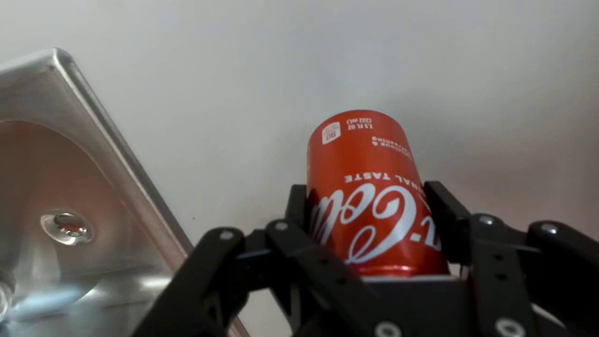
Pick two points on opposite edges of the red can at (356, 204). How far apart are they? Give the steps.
Physical span ≈ 5.0 cm
Edges: (309, 220), (421, 184)
Apparent span = √((421 − 309)² + (220 − 184)²) = 118 px
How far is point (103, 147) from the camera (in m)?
0.254
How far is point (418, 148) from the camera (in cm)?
24.7
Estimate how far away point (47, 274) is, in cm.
50.5
